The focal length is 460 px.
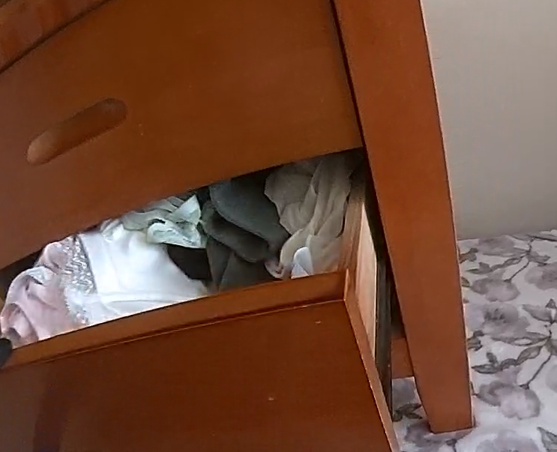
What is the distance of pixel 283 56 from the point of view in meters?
0.27

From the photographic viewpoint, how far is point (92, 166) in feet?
1.06

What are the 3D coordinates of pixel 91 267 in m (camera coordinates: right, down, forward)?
(-0.140, 0.022, 0.326)

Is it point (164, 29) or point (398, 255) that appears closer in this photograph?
point (164, 29)

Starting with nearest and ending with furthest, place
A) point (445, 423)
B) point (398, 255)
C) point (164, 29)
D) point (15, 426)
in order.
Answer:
point (15, 426), point (164, 29), point (398, 255), point (445, 423)

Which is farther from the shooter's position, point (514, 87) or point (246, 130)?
point (514, 87)

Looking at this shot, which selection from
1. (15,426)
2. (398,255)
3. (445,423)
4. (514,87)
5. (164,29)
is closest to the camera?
(15,426)

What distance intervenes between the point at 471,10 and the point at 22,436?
0.67 metres

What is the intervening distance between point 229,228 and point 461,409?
0.26 metres

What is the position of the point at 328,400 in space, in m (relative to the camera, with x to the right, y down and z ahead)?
(0.020, 0.072, 0.180)

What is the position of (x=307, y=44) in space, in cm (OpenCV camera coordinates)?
(1.1, -11.0, 26.4)

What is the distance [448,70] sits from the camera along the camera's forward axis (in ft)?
1.95

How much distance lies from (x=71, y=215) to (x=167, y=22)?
164 mm

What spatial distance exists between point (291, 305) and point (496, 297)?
1.461 ft

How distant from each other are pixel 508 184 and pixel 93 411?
63.3 centimetres

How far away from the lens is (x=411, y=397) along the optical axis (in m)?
0.43

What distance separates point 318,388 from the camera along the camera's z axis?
179mm

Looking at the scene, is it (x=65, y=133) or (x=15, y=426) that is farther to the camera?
(x=65, y=133)

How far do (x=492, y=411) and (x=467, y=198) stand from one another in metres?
0.38

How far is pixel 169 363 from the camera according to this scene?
188 mm

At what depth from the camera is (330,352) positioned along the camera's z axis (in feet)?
0.56

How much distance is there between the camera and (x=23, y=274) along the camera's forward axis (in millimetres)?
323

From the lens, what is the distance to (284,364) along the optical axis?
0.18 metres
